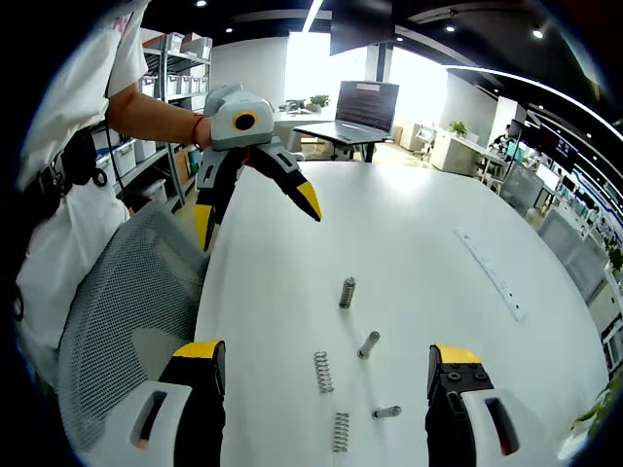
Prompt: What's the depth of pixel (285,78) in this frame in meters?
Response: 2.8 m

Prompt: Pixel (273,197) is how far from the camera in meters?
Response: 0.5 m

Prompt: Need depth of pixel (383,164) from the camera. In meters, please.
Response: 0.8 m

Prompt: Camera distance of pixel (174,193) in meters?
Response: 1.7 m

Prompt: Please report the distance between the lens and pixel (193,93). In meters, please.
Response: 1.6 m

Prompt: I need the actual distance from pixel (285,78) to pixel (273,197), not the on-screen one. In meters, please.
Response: 3.8 m

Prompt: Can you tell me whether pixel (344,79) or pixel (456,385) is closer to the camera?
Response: Pixel (456,385)

